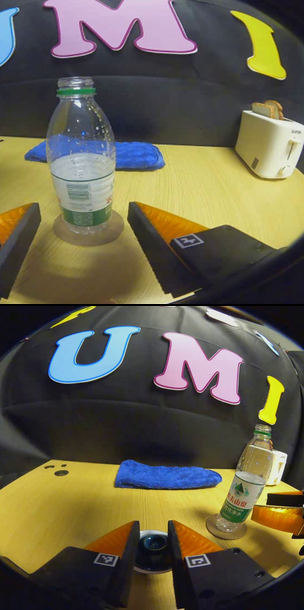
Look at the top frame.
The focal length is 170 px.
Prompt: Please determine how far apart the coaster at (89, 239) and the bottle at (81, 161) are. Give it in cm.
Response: 11.8 cm.

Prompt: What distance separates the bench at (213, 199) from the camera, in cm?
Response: 28.7 cm.

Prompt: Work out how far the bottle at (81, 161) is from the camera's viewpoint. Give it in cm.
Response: 12.3 cm.

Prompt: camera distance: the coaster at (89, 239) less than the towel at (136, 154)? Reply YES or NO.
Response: YES.

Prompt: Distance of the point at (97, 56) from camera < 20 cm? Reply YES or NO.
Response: NO.

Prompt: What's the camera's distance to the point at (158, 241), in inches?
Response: 3.5 in.

